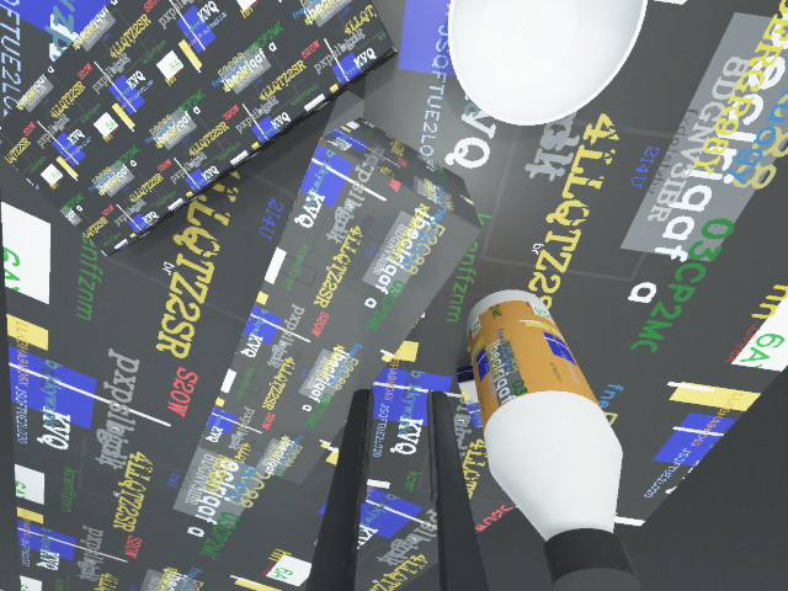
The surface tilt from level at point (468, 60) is 52 deg.
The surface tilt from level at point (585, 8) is 41 deg.
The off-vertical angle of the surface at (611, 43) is 22 deg.
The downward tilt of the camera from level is 59 deg.
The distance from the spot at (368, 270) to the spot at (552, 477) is 12 centimeters.
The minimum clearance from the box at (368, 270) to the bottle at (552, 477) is 6 centimeters.
